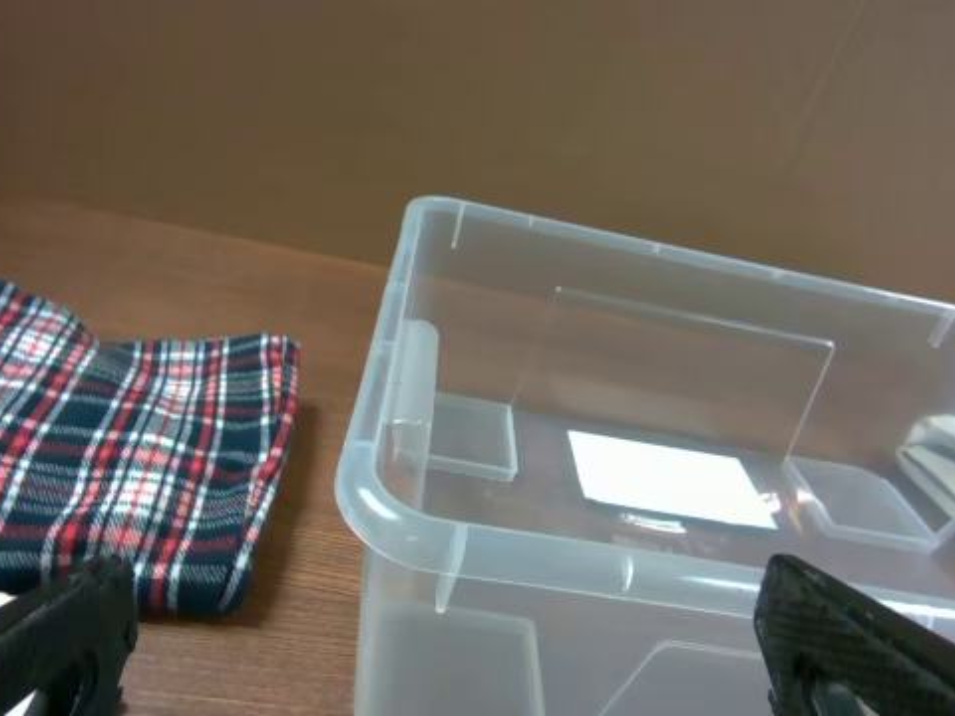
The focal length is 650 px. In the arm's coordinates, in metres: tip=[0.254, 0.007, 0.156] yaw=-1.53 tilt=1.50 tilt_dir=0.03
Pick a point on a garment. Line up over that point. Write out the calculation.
Garment: at (32, 448)
Spot straight below the gripper: below the image
Offset right in the image ~ -0.155 m
Offset up in the image ~ 0.151 m
Image right, in the arm's axes = (cos(yaw), sin(yaw)) = (cos(-1.53), sin(-1.53)) = (0.041, -0.999)
Image up, in the arm's axes = (-sin(yaw), cos(yaw)) = (0.999, 0.041)
Move = offset right * image right + offset up * image up = -0.155 * (0.041, -0.999) + 0.151 * (0.999, 0.041) = (0.144, 0.161) m
Target = tip + move = (0.254, 0.007) + (0.144, 0.161) = (0.398, 0.168) m
Distance to move = sqrt(0.144**2 + 0.161**2) = 0.216 m
Lined up before the move (within 0.02 m)? 0.216 >= 0.02, so no
